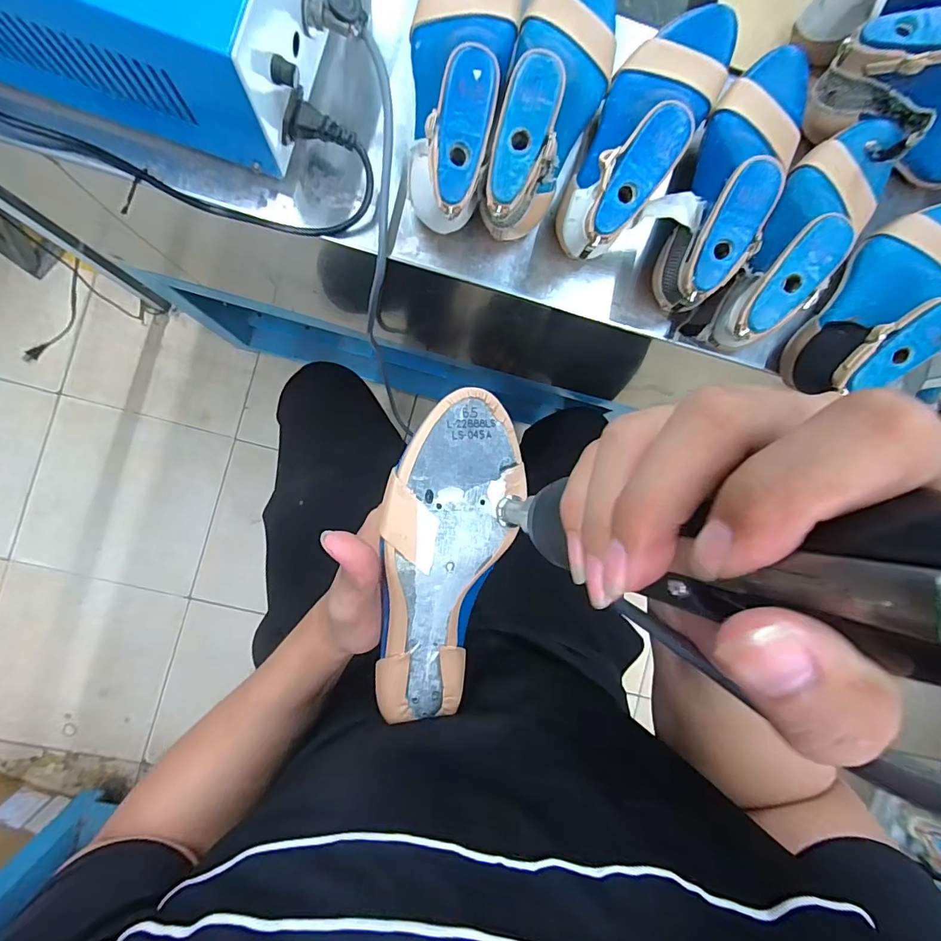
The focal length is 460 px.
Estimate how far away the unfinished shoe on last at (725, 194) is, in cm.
40.7
